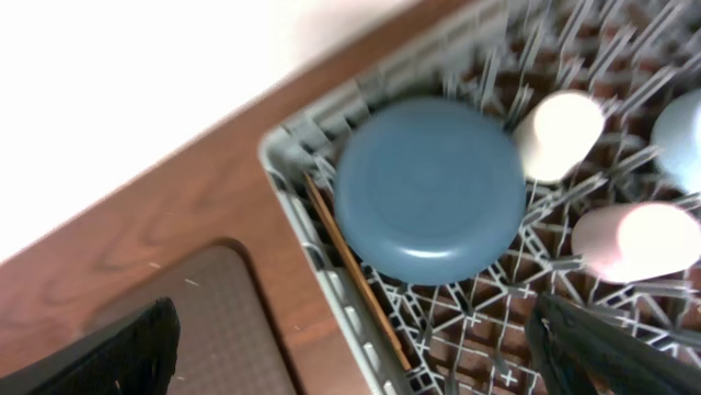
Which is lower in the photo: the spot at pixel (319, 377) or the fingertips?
The spot at pixel (319, 377) is lower in the photo.
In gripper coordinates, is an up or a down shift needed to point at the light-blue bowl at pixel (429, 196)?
For pointing at the light-blue bowl at pixel (429, 196), the required vertical shift in gripper coordinates is down.
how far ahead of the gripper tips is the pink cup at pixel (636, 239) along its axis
In the pointing direction, the distance still to close between the jaws and the pink cup at pixel (636, 239) is 173 millimetres.
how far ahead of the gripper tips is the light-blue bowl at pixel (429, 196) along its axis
In the pointing direction, the distance still to close between the jaws and the light-blue bowl at pixel (429, 196) is 229 millimetres.
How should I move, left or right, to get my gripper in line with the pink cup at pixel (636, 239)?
To line up with the pink cup at pixel (636, 239), the gripper must shift right.
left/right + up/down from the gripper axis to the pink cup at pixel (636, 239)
To center the pink cup at pixel (636, 239) on the tool axis, the gripper moves 231 millimetres right and 78 millimetres down.
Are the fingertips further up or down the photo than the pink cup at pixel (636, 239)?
In the photo, the fingertips appear further down.
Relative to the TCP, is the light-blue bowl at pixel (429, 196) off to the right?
Yep.
